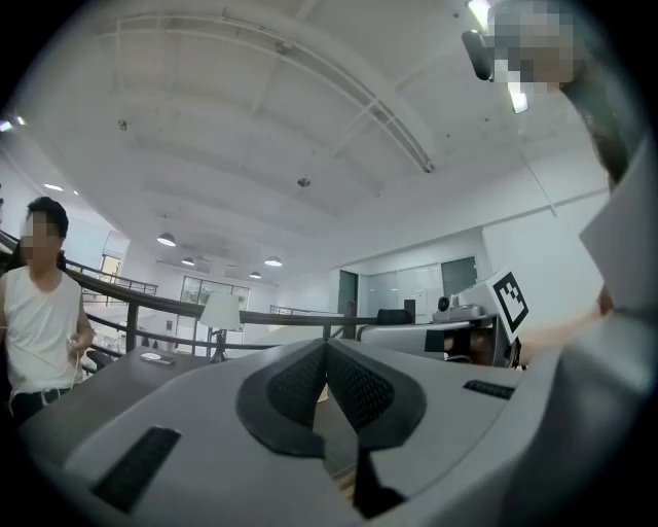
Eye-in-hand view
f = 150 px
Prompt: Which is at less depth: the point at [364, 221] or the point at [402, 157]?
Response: The point at [402, 157].

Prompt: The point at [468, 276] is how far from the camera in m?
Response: 2.85 m.

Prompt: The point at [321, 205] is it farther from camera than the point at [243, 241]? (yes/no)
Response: No.

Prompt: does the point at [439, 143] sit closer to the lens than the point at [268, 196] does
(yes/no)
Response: Yes.

